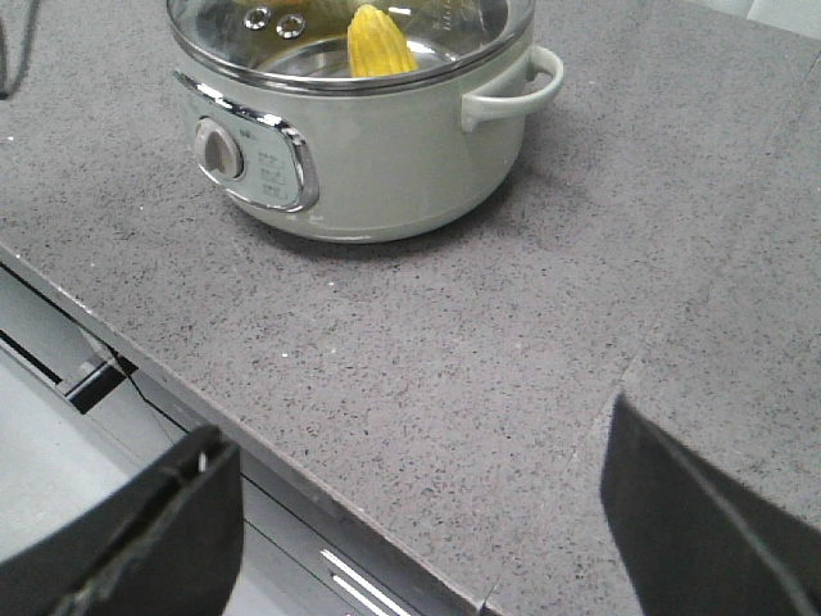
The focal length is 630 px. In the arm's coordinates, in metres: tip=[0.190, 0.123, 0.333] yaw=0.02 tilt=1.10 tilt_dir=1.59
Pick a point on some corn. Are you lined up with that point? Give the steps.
Corn: pixel (377, 44)
Spot straight below the gripper: below the image
Offset right in the image: about -0.024 m
Offset up in the image: about 0.380 m
Image right, in the arm's axes = (cos(yaw), sin(yaw)) = (cos(0.02), sin(0.02)) = (1.000, 0.020)
Image up, in the arm's axes = (-sin(yaw), cos(yaw)) = (-0.020, 1.000)
Move = offset right * image right + offset up * image up = -0.024 * (1.000, 0.020) + 0.380 * (-0.020, 1.000) = (-0.032, 0.380) m
Goal = tip + move = (0.190, 0.123) + (-0.032, 0.380) = (0.158, 0.503) m
Distance to move = sqrt((-0.032)^2 + 0.380^2) = 0.381 m
Lined up (within 0.02 m)? 0.381 >= 0.02, so no
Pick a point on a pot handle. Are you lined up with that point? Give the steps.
Pot handle: pixel (480, 105)
Spot straight below the gripper: below the image
Offset right in the image: about 0.037 m
Offset up in the image: about 0.265 m
Image right, in the arm's axes = (cos(yaw), sin(yaw)) = (cos(0.02), sin(0.02)) = (1.000, 0.020)
Image up, in the arm's axes = (-sin(yaw), cos(yaw)) = (-0.020, 1.000)
Move = offset right * image right + offset up * image up = 0.037 * (1.000, 0.020) + 0.265 * (-0.020, 1.000) = (0.032, 0.266) m
Goal = tip + move = (0.190, 0.123) + (0.032, 0.266) = (0.222, 0.389) m
Distance to move = sqrt(0.032^2 + 0.266^2) = 0.268 m
Lined up (within 0.02 m)? 0.268 >= 0.02, so no
